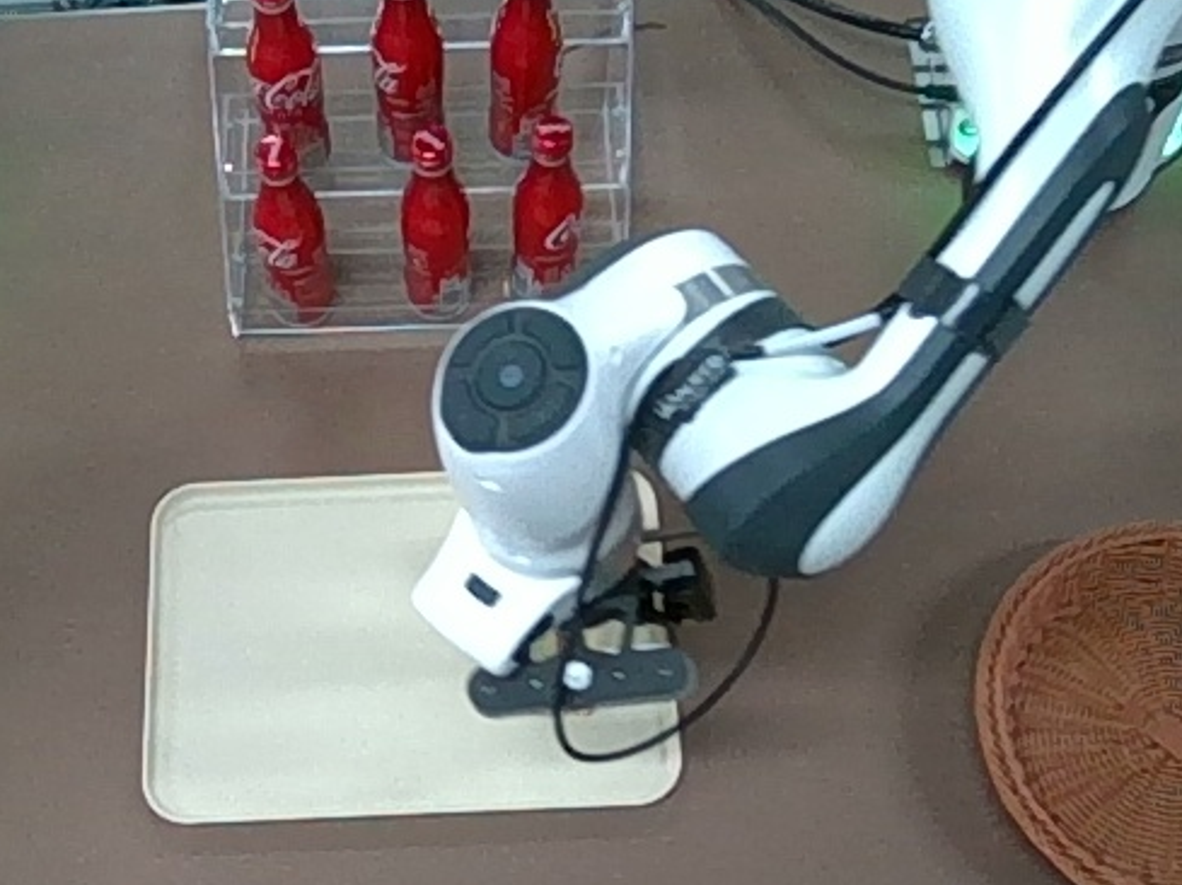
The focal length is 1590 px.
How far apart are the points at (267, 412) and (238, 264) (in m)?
0.133
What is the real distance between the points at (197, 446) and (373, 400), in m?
0.140
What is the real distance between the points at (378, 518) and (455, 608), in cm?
37.9
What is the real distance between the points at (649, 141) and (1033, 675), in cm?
53.1
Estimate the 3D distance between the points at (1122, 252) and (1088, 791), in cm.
45.2
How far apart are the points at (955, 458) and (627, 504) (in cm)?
50.9
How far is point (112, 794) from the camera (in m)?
1.119
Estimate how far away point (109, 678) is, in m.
1.148
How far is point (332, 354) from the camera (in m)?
1.245
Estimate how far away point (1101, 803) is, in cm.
105.9
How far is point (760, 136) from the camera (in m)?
1.304
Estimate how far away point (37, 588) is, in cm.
118.1
